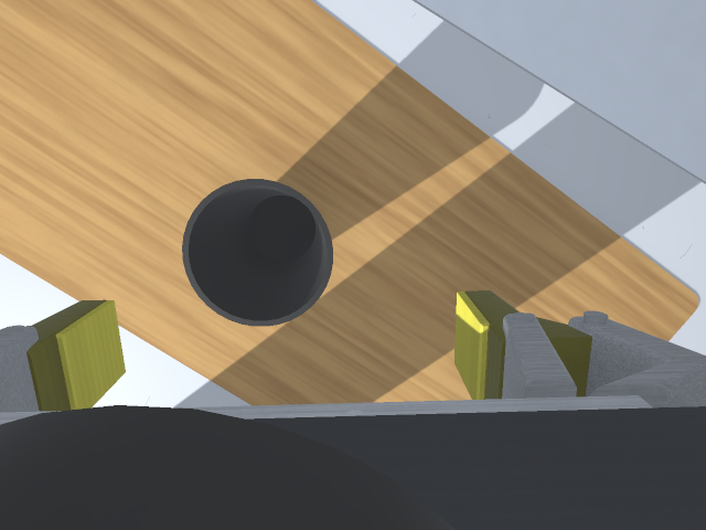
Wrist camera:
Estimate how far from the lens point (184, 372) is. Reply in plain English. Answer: Point (184, 372) appears at a camera distance of 13 inches.
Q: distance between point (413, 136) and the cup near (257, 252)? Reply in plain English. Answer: In the real scene, point (413, 136) and the cup near (257, 252) are separated by 5 inches, point to point.
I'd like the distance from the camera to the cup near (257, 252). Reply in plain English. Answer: The cup near (257, 252) appears at a camera distance of 12 inches.
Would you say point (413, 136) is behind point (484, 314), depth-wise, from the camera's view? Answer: yes
